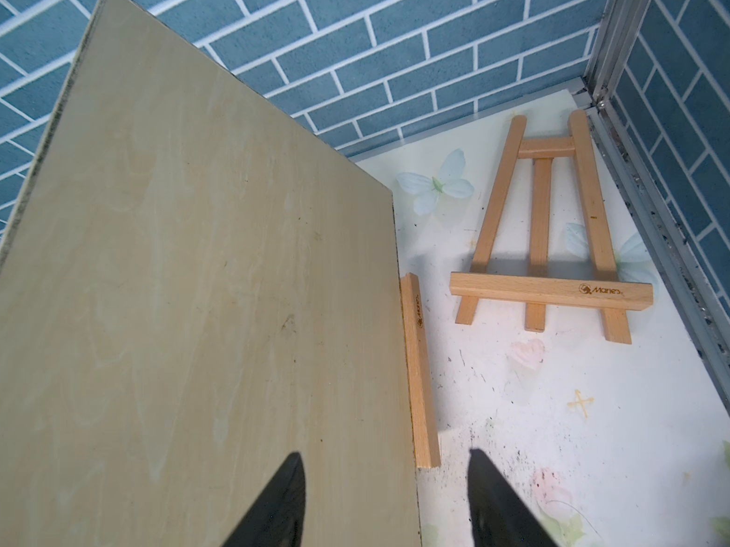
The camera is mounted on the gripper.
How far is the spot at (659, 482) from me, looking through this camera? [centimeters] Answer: Close to 27.7 cm.
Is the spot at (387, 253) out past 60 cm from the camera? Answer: no
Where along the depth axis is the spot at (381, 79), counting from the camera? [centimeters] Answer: Estimated at 45.3 cm.
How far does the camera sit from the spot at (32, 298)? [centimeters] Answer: That's 14.9 cm.
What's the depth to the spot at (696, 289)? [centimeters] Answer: The depth is 36.4 cm.
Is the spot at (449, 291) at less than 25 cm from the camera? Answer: no
